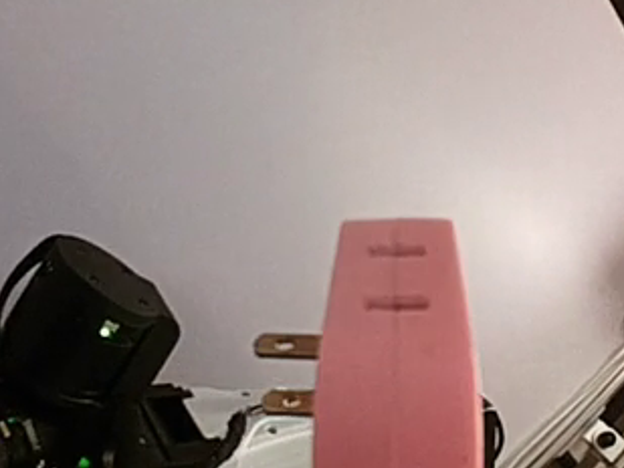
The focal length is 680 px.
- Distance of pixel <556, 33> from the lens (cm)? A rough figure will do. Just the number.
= 76
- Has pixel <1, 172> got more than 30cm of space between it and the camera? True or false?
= True.
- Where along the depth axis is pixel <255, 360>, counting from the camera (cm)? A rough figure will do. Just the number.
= 71
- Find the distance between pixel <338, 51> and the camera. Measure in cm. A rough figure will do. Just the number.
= 68
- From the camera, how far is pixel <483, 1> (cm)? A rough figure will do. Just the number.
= 72
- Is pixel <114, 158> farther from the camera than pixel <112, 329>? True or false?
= True.
